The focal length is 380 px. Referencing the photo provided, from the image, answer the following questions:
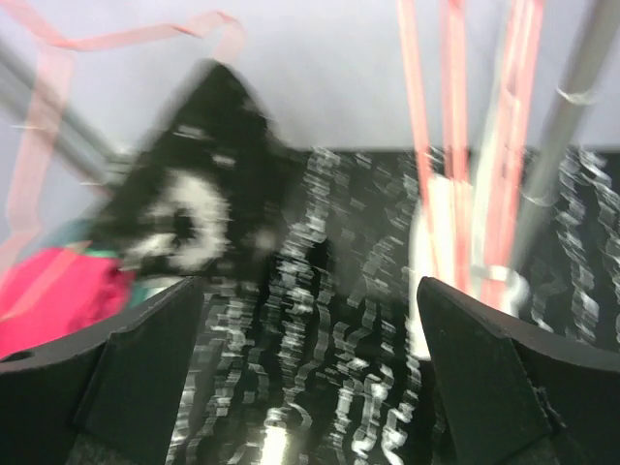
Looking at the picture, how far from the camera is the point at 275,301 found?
652 millimetres

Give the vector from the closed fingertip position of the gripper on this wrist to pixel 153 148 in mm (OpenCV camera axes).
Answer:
(-168, -112, 250)

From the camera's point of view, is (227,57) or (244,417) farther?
(227,57)

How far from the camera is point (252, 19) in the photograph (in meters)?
0.560

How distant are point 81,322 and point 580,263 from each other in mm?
766

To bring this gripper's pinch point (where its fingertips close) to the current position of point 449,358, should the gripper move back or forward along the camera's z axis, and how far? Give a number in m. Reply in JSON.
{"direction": "back", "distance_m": 0.033}

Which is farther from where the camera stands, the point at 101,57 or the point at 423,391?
the point at 101,57

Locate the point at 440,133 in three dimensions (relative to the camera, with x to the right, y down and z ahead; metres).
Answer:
(0.229, -0.187, 0.684)

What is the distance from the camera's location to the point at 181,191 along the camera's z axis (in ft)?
1.385

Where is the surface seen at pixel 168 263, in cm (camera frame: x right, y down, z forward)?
(-16.4, 3.0, 42.5)

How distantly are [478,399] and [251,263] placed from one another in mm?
486

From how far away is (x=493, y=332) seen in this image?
88mm

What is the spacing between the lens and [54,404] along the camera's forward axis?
2.53 inches

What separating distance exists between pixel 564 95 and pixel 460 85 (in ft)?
1.197

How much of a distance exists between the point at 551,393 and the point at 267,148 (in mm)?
537

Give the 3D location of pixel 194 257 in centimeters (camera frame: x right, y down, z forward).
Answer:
(-14.4, 2.5, 45.7)

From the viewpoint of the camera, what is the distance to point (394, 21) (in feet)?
1.699

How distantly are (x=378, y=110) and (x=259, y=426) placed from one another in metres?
0.551

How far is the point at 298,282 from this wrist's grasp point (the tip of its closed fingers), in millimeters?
514

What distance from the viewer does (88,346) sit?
80 millimetres

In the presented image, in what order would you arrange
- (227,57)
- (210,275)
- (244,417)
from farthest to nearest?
(227,57), (244,417), (210,275)

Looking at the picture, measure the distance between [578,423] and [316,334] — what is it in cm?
56.0

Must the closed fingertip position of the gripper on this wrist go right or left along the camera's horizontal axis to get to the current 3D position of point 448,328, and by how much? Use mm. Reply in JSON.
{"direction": "right", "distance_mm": 43}

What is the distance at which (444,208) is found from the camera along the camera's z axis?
0.651 meters

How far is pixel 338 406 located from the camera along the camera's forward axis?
21.43 inches

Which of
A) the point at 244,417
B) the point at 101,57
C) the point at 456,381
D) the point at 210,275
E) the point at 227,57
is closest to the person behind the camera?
the point at 456,381

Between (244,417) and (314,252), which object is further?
(314,252)
